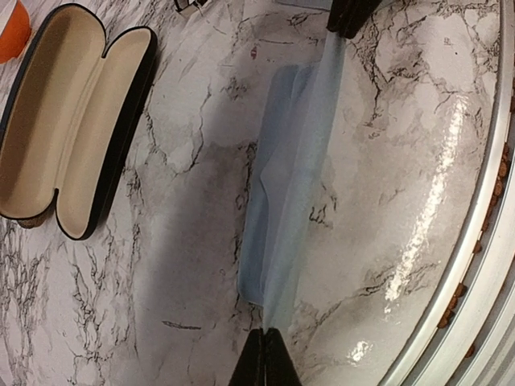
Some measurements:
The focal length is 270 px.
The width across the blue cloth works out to 3.4 cm.
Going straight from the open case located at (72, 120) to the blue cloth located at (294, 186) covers 17.4 cm.
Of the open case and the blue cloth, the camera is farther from the open case.
